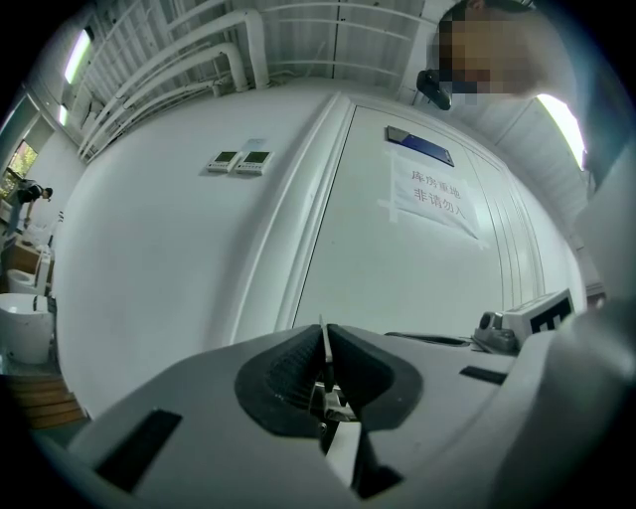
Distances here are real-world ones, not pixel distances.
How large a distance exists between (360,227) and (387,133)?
0.430 m

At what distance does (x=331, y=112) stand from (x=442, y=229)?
0.543 meters

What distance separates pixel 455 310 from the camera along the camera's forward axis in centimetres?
25.7

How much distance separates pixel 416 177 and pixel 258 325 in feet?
1.754

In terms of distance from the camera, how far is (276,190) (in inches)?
12.07

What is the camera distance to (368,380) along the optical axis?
62 millimetres

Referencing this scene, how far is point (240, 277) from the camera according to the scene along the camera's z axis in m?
0.247

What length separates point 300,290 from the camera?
268mm

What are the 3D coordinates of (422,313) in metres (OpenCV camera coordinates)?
(0.206, 0.125, 0.257)

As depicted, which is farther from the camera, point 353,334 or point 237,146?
point 237,146

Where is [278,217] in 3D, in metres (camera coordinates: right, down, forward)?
(-0.083, -0.069, 0.287)

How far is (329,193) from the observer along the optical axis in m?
0.340

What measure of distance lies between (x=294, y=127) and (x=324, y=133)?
12.5 cm

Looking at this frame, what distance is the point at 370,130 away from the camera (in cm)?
43.9

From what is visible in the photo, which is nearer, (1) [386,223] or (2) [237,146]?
(1) [386,223]

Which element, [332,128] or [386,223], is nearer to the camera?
[386,223]

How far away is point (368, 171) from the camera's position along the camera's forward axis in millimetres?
367
